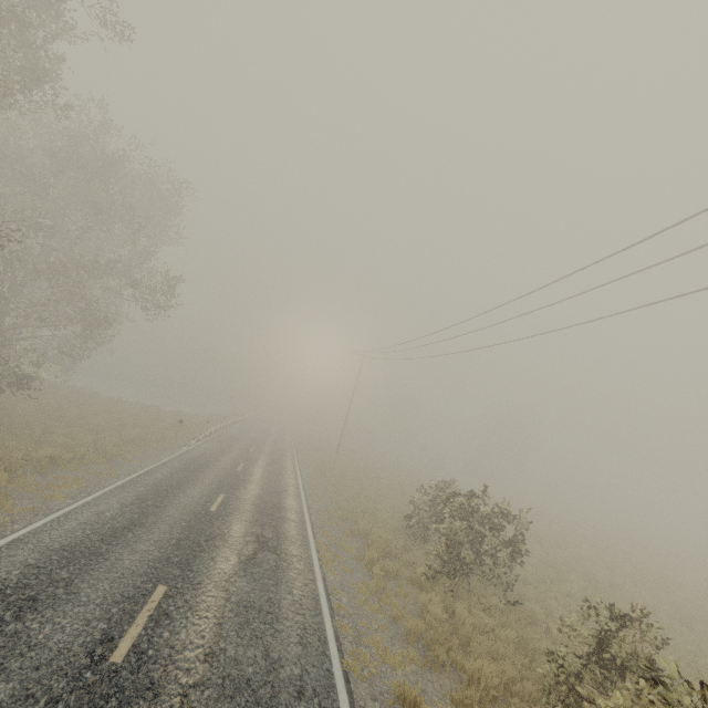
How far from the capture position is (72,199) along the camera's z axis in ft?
59.5

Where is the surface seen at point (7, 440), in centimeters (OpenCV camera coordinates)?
(-1390, 348, 1419)

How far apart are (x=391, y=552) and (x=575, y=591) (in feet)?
25.8

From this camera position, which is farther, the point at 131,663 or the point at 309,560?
the point at 309,560

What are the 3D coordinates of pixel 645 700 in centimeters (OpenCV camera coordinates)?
(347, 413, 421)

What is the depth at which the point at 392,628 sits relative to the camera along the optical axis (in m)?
8.66

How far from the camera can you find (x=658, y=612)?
46.0 ft

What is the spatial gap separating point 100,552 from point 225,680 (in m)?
4.63

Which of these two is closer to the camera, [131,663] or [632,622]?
[131,663]

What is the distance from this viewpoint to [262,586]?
8.51 metres

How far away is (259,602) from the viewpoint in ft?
25.7

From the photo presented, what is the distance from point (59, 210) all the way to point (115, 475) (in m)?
14.8

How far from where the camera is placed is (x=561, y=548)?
22.2m

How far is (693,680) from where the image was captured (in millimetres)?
9156

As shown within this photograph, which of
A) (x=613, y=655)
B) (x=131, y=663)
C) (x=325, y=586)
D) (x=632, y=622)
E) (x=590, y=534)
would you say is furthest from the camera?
(x=590, y=534)

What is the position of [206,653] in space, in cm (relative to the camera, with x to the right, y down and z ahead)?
(-248, 502, 594)

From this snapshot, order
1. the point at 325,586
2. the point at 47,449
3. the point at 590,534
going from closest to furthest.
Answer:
the point at 325,586 < the point at 47,449 < the point at 590,534

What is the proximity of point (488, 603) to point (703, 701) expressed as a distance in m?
7.60

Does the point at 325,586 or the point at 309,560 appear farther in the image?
the point at 309,560

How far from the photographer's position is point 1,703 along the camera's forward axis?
429 centimetres
